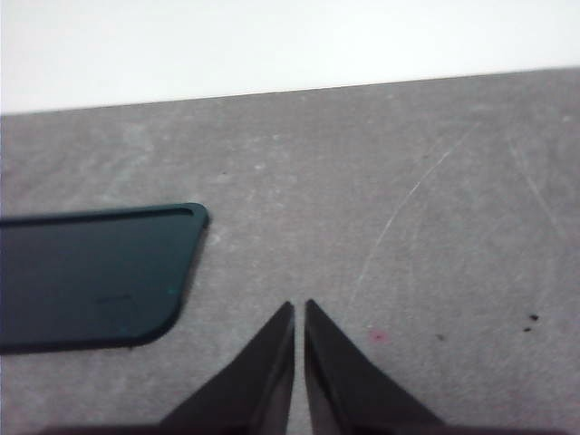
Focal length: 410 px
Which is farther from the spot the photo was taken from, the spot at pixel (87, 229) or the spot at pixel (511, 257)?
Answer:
the spot at pixel (87, 229)
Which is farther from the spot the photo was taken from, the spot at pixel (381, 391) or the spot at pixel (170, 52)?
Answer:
the spot at pixel (170, 52)
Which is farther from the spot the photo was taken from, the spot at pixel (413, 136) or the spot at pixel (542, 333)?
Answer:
the spot at pixel (413, 136)
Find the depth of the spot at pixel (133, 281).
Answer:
0.310 m
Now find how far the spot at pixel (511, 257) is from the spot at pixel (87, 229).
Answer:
0.358 m
